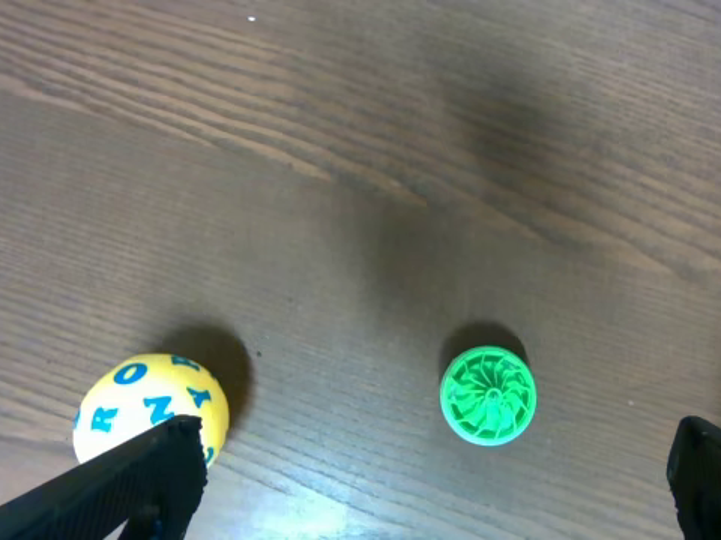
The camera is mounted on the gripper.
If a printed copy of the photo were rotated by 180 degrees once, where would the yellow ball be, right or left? Right.
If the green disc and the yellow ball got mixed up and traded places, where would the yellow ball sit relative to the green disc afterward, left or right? Right.
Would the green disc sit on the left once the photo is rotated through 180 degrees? Yes.
